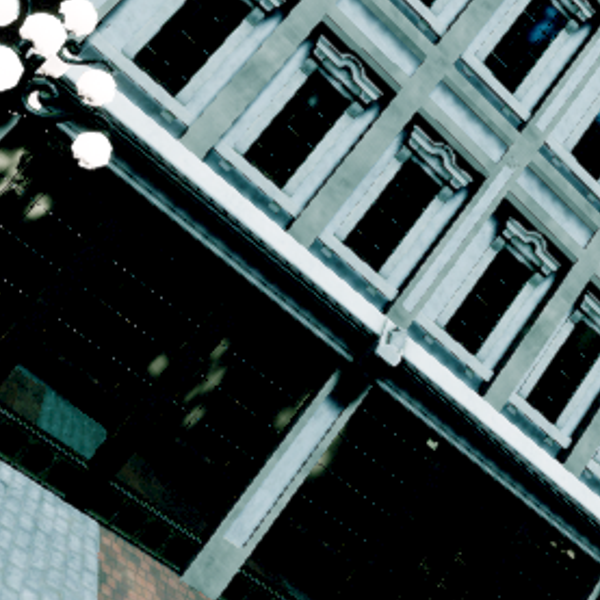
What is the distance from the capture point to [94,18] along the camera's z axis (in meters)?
4.46

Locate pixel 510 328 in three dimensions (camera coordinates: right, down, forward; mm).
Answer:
(2843, 336, 9281)

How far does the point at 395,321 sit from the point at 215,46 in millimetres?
3931

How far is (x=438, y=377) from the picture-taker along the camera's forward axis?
28.5 ft

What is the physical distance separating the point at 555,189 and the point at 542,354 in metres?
2.26

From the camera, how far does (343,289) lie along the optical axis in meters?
8.21

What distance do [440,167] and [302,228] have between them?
2020mm

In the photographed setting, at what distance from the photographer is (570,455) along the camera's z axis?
9562mm

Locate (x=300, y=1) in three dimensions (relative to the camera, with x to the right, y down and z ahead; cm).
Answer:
(1, -355, 782)

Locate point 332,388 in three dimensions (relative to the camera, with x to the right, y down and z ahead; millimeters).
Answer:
(418, 1019, 8579)

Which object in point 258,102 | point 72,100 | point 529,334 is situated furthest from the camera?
point 529,334

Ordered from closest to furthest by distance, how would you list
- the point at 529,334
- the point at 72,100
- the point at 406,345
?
the point at 72,100 → the point at 406,345 → the point at 529,334

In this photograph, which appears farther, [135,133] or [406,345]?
[406,345]

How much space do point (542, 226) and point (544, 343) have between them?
1562 millimetres

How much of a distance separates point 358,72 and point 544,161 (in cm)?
281

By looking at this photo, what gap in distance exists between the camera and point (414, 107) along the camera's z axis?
8.29 meters

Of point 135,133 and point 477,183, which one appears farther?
point 477,183

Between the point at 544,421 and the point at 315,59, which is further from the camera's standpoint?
the point at 544,421

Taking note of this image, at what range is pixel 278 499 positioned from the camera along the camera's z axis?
8602 millimetres

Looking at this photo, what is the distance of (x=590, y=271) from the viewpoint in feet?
30.4

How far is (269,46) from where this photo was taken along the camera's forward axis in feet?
25.3

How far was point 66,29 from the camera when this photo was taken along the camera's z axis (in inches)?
176

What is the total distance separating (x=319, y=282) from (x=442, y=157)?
233 centimetres
